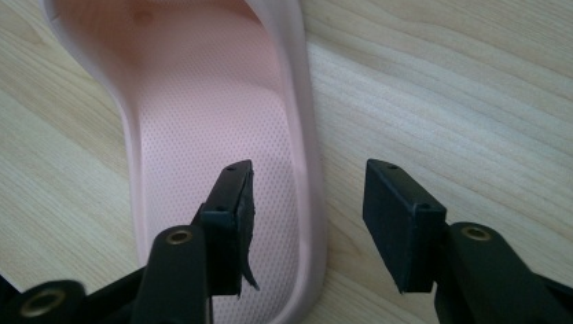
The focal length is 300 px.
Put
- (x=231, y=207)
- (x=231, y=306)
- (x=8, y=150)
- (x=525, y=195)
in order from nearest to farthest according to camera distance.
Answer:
1. (x=231, y=207)
2. (x=231, y=306)
3. (x=525, y=195)
4. (x=8, y=150)

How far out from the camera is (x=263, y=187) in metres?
0.126

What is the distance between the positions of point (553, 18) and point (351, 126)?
0.120 m

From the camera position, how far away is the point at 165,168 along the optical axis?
0.134m

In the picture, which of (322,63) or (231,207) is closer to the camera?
(231,207)

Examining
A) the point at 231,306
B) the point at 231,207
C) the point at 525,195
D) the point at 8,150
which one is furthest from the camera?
the point at 8,150

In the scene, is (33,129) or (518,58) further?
(33,129)

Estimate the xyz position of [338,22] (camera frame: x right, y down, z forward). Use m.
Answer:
(0.030, -0.080, 0.171)

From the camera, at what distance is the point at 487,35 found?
16.0 cm

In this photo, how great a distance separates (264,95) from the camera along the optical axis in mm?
138

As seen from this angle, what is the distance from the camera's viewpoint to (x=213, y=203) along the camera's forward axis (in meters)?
0.072

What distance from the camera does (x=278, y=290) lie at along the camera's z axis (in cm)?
11.9

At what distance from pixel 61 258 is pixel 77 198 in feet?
0.110

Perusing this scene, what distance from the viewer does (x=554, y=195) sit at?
0.141 meters

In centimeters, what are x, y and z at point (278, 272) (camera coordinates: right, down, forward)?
(-0.3, 4.4, 12.0)

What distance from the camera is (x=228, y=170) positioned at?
0.301 ft

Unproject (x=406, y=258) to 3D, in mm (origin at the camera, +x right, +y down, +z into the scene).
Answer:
(29, 24, 73)

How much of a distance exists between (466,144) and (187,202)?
0.138m

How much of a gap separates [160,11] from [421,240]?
0.174 m

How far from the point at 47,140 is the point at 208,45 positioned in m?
0.116

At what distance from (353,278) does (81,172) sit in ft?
0.530

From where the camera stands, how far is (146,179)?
13.5cm

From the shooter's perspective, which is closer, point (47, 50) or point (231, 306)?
point (231, 306)
